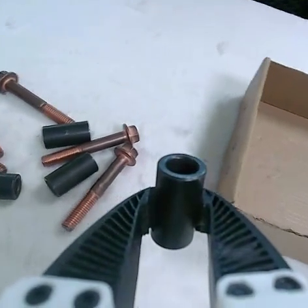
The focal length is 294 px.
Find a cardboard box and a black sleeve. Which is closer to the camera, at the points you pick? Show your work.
Cardboard box: at (254, 118), depth: about 21.5 cm
Black sleeve: at (181, 180), depth: about 11.1 cm
Depths: 11.1 < 21.5
Answer: black sleeve
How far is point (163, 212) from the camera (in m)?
0.119
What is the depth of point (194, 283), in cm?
19.7
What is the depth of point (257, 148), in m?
0.261
